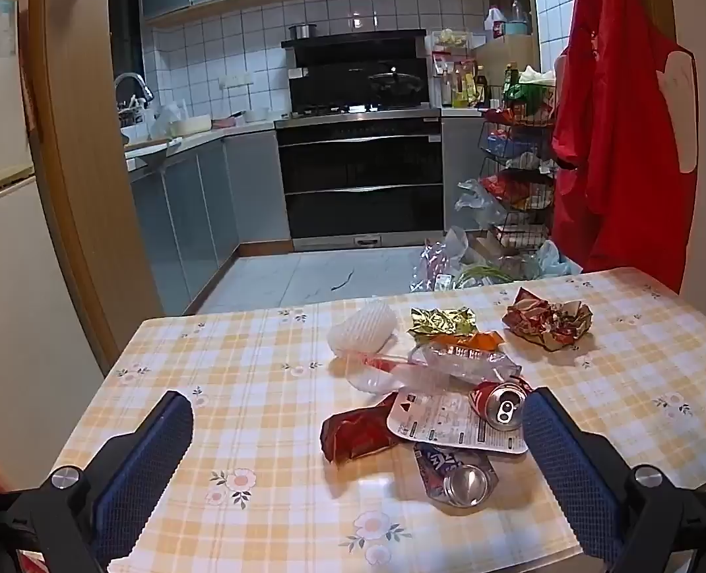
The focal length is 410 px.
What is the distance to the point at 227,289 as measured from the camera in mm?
2058

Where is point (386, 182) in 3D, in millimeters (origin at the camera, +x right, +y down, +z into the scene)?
(190, -582, 2219)

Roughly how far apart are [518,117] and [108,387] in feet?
5.297

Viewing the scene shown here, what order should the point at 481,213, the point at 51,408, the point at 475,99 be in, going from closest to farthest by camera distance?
the point at 51,408 → the point at 481,213 → the point at 475,99

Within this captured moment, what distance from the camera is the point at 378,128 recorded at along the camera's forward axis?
2.068 metres

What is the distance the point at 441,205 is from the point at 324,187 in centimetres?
67.9

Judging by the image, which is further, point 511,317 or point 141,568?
point 511,317

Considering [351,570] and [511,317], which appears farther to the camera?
[511,317]

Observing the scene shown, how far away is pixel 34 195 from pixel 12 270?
198 mm

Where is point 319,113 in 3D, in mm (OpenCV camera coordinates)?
(-191, -989, 2169)

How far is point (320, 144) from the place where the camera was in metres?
2.126

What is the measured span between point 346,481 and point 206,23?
292.3cm

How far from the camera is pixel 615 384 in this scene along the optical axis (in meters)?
0.519

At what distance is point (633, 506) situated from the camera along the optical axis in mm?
62

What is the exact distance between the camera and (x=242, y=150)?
7.012ft

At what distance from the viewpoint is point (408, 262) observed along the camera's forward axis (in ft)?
7.115

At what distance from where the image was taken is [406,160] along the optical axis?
2150mm

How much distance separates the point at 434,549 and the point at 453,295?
1.814 feet

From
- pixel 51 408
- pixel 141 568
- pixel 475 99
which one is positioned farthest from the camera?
pixel 475 99

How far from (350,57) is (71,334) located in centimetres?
222.8

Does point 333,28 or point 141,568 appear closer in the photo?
point 141,568

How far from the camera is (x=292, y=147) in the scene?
2135 mm

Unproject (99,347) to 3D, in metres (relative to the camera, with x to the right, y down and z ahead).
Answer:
(-0.750, 0.184, 1.026)
